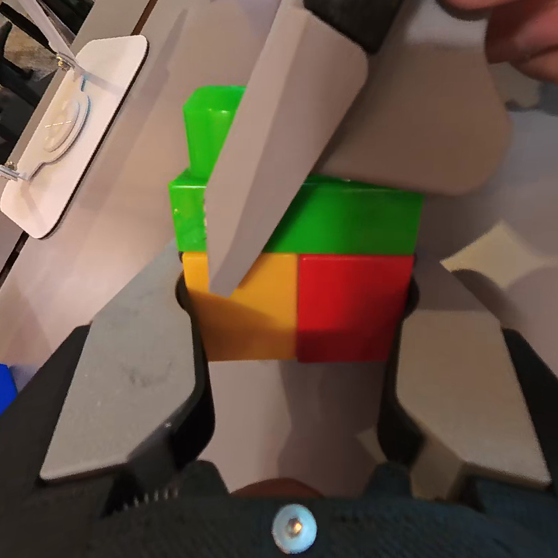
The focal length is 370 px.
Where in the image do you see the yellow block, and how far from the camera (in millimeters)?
(249, 312), 107 millimeters

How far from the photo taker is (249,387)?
0.185 m

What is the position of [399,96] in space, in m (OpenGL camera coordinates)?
(0.024, 0.037, -0.072)

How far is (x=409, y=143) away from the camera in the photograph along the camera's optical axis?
0.077 m

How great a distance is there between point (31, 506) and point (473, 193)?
165 millimetres

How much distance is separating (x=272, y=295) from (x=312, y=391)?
78 millimetres

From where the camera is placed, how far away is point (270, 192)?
0.075 m

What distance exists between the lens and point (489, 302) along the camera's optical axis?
135 mm

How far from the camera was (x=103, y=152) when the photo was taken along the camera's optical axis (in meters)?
0.349

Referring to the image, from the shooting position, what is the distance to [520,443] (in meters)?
0.062

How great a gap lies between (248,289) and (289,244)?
0.70 inches

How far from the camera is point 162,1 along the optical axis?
37.6 centimetres

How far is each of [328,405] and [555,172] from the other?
0.129m

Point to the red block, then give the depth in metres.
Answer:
(353, 307), 0.105 metres

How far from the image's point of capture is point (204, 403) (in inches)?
2.98

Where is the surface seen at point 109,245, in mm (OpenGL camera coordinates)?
(-131, 26, -296)
